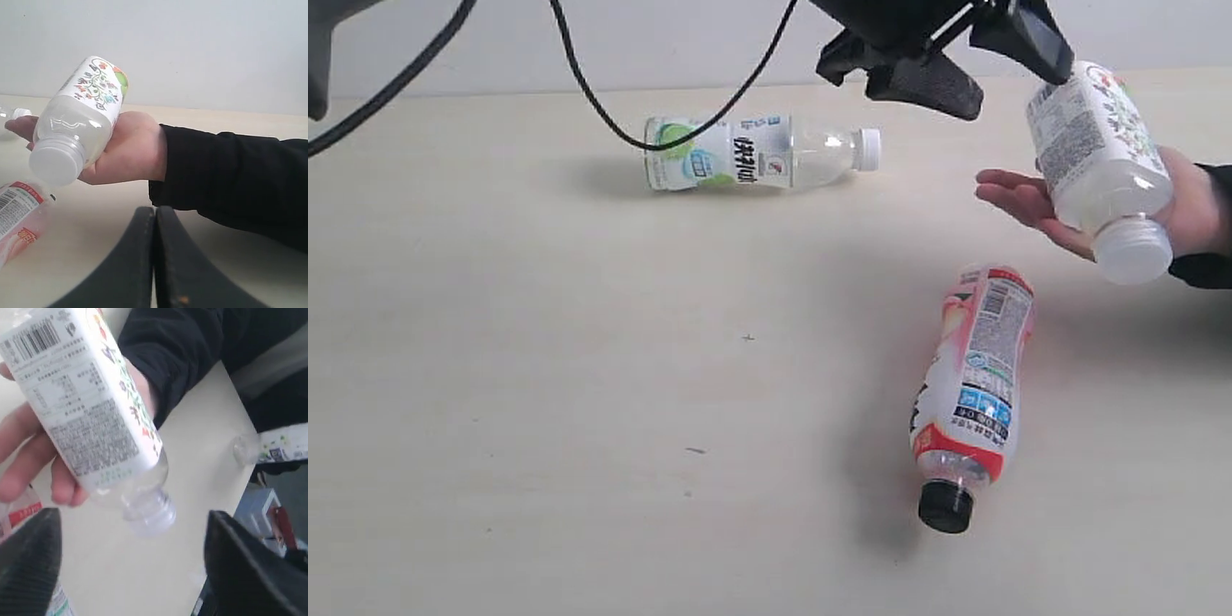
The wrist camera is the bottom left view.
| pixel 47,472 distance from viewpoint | 331mm |
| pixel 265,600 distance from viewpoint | 75mm |
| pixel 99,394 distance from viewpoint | 150mm |
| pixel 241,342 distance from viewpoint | 581mm |
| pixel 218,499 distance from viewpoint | 560mm |
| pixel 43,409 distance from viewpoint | 155mm |
